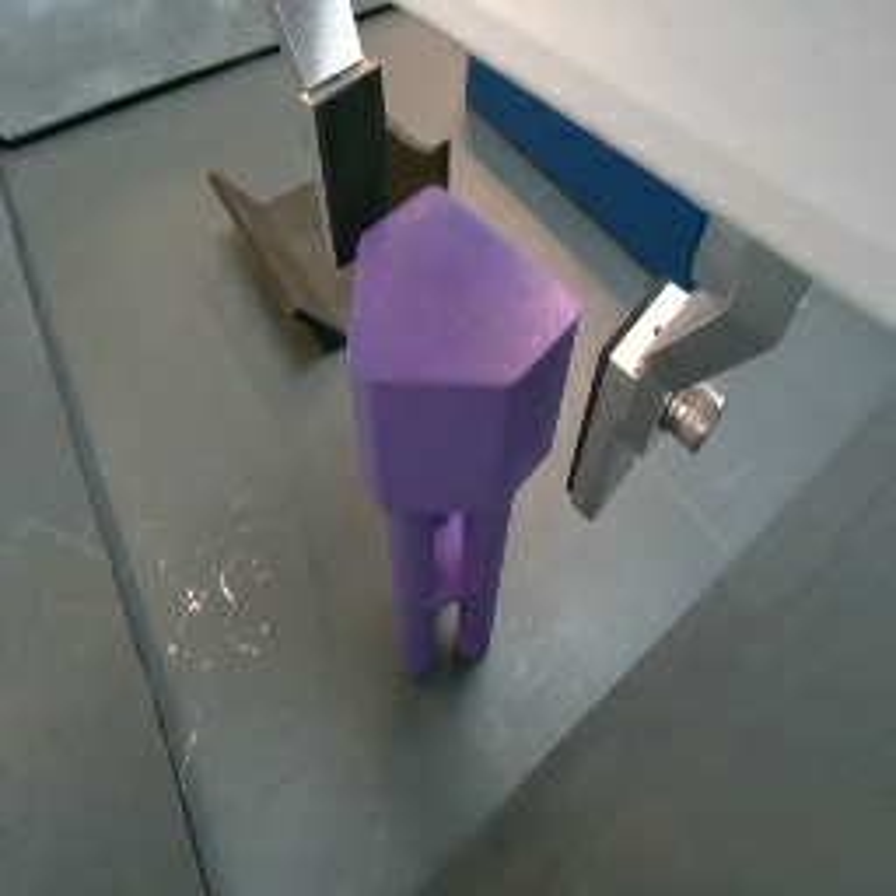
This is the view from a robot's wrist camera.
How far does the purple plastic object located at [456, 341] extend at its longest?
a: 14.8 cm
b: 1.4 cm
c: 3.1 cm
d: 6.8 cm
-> a
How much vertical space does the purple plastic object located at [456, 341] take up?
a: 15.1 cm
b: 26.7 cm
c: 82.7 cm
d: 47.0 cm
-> a
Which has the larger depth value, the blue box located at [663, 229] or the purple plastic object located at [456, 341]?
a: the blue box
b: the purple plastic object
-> a
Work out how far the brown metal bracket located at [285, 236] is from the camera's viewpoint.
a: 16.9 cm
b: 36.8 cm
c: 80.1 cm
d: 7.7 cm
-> b
